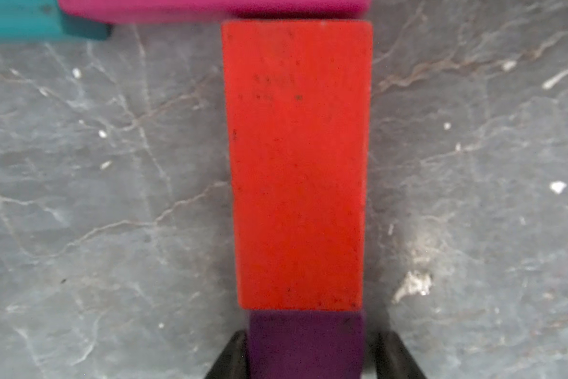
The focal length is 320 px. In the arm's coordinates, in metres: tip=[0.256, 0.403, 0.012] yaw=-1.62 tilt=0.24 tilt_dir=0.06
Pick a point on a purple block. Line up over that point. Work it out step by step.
Purple block: at (304, 376)
Going straight down, the gripper lands at: (324, 345)
Gap right in the image ≈ -0.005 m
Gap up in the image ≈ 0.004 m
Image right, in the arm's axes = (cos(yaw), sin(yaw)) = (cos(-1.62), sin(-1.62)) = (-0.049, -0.999)
Image up, in the arm's axes = (-sin(yaw), cos(yaw)) = (0.999, -0.049)
Move = gap right · image right + gap up · image up = -0.005 · (-0.049, -0.999) + 0.004 · (0.999, -0.049) = (0.004, 0.005) m
Goal = tip + move = (0.256, 0.403) + (0.004, 0.005) = (0.260, 0.408) m
Distance to move = √(0.004² + 0.005²) = 0.006 m
Lined up already (within 0.02 m)? 0.006 < 0.02, so yes
